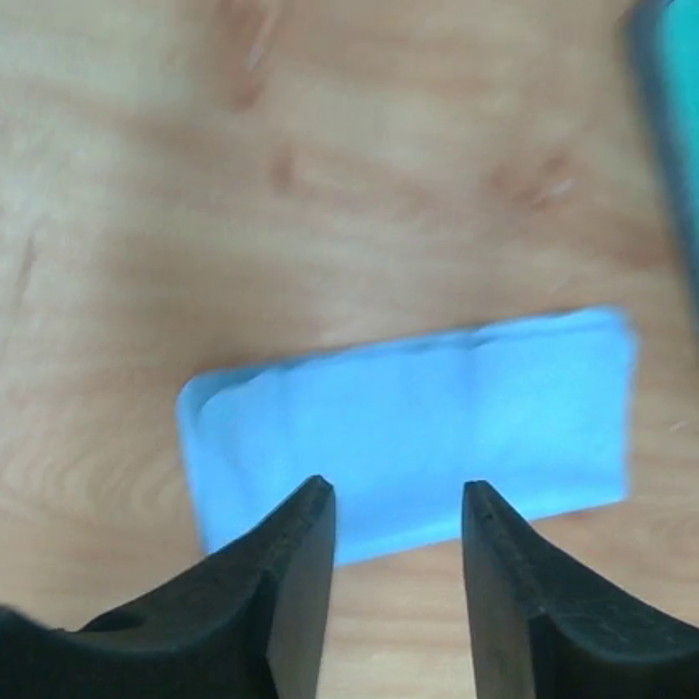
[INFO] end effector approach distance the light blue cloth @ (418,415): 2.1 inches.
